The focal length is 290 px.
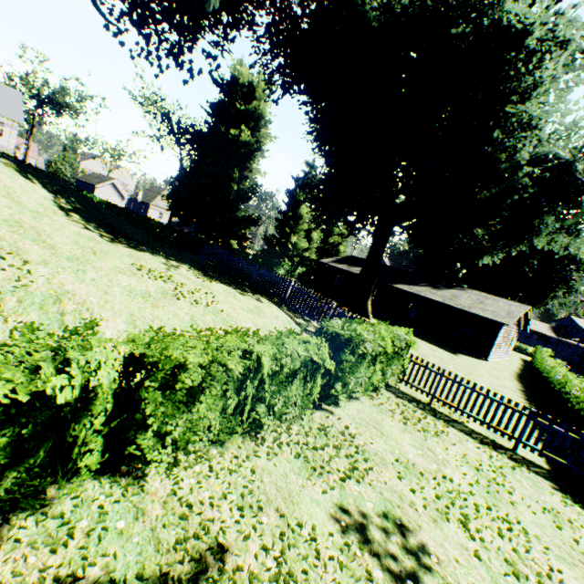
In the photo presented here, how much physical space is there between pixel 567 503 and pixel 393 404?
425 centimetres

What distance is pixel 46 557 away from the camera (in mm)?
2742

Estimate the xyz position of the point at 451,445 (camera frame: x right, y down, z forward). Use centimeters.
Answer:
(426, 411, 781)

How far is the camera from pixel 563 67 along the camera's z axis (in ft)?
55.8

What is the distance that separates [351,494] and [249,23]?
22103mm

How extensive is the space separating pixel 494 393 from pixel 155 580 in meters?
10.1

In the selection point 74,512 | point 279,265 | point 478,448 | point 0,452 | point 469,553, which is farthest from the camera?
point 279,265

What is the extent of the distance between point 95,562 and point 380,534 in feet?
12.1

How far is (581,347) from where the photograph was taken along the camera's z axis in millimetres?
58250

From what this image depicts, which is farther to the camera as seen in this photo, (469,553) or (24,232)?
(24,232)

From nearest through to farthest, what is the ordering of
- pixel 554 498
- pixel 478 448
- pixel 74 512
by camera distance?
pixel 74 512, pixel 554 498, pixel 478 448

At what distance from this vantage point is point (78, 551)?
2.92 metres

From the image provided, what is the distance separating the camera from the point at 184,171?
3644 centimetres

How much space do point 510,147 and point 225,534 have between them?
19839mm

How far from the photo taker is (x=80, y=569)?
2.79 meters

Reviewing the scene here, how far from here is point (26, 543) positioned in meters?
2.85

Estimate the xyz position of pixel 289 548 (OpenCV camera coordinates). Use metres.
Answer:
(-0.03, 3.20, 3.64)

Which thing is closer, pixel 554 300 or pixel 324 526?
pixel 324 526

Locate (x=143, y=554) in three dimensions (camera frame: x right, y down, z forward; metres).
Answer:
(-1.57, 2.77, 3.09)

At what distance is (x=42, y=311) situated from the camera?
5293 mm

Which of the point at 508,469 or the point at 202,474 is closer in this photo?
the point at 202,474

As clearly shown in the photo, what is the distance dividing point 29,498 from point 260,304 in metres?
9.47

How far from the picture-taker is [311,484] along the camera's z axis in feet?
15.9
